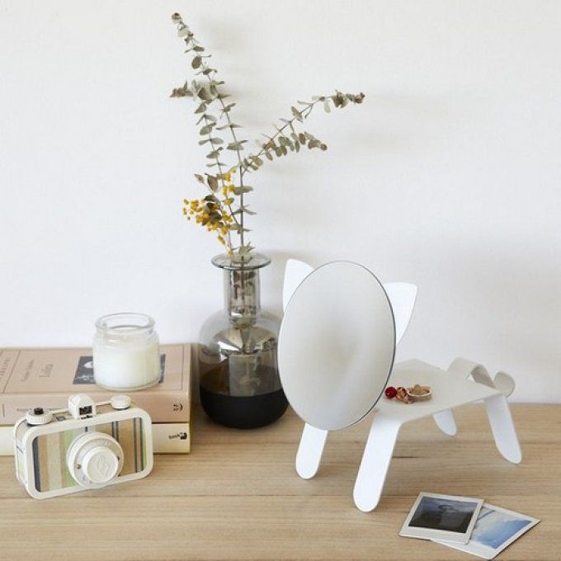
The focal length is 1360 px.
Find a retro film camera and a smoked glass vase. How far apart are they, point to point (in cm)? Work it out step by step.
Retro film camera: pixel (82, 446), depth ≈ 113.1 cm
Smoked glass vase: pixel (241, 352), depth ≈ 124.9 cm
Gap in the image plane ≈ 14.8 cm
Depth gap = 124.9 - 113.1 = 11.8 cm
Straight-line distance = √(gap in the image plane² + depth gap²) = √(14.8² + 11.8²) = 18.9 cm
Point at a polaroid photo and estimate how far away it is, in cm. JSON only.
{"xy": [494, 531], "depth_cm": 109.5}
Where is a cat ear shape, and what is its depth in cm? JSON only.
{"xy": [401, 304], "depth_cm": 116.5}
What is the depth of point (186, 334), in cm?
134.0
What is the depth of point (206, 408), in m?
1.28
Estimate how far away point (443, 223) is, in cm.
132.0
